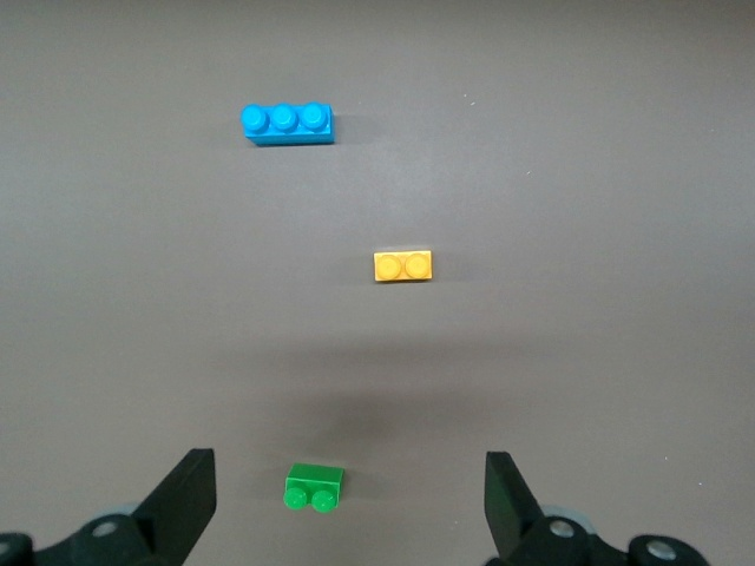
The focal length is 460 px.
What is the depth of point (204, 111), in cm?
52.8
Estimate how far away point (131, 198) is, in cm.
53.9
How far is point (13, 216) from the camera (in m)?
0.54
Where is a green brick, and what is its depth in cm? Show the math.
Position in the image: (315, 486)
Endpoints: (285, 485), (342, 491)
Apparent span = sqrt((342 - 285)^2 + (491 - 485)^2) = 57 px
Real span: about 6.5 cm
Depth = focal length * real span / apparent span = 460 * 6.5 / 57 = 52.5 cm
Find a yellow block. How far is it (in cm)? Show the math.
Position in the image: (402, 265)
Endpoints: (374, 267), (432, 264)
Apparent span = sqrt((432 - 374)^2 + (267 - 264)^2) = 58 px
Real span: about 6.3 cm
Depth = focal length * real span / apparent span = 460 * 6.3 / 58 = 50.0 cm
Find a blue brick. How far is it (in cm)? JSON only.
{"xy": [288, 124], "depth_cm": 48.3}
